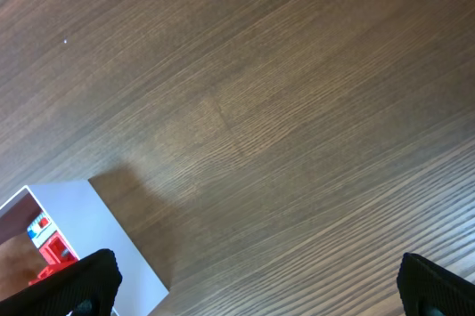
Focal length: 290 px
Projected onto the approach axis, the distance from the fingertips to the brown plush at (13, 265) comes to 16.7 cm.
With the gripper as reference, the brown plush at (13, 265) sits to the left.
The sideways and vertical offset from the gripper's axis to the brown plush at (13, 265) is 27.3 cm to the left and 16.9 cm down.
